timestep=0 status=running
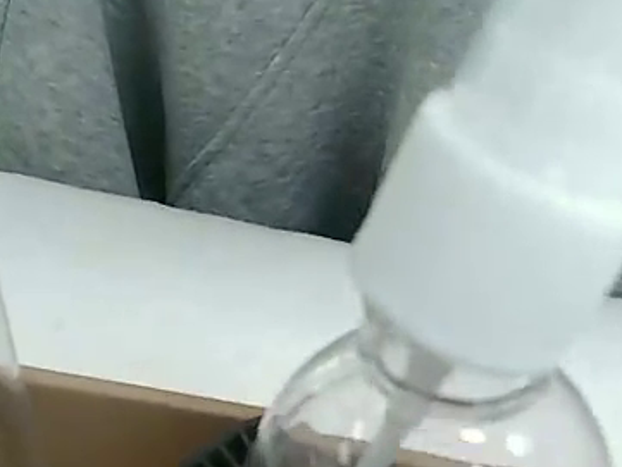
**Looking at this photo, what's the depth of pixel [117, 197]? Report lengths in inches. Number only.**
12.7

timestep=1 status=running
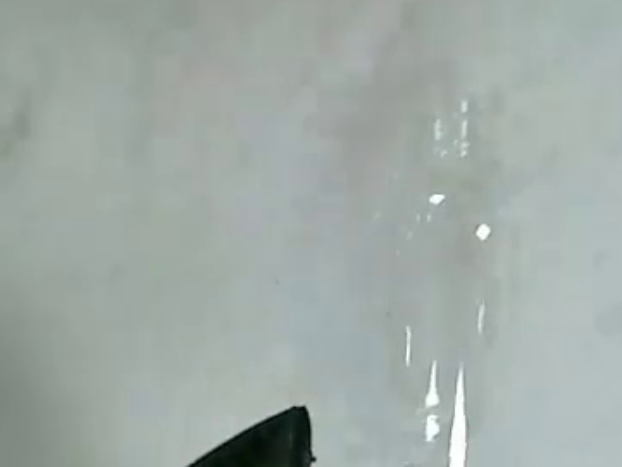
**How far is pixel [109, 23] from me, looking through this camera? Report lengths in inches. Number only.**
8.4

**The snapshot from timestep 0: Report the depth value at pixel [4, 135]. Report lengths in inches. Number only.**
13.2

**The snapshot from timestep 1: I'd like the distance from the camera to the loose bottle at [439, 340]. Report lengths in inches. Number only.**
9.2

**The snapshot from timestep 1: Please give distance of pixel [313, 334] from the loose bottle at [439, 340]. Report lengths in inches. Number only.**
1.5

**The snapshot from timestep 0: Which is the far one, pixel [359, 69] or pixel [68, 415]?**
pixel [359, 69]

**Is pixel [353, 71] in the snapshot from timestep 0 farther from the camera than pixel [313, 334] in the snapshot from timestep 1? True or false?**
True.

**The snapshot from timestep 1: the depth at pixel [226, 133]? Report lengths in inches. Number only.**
8.5

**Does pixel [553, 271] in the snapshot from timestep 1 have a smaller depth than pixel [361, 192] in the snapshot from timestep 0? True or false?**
True.

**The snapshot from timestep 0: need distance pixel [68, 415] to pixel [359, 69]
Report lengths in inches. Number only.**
7.0

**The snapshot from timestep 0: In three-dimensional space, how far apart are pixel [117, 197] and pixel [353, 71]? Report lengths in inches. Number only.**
4.3

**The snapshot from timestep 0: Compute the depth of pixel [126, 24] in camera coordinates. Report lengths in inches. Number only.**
12.6

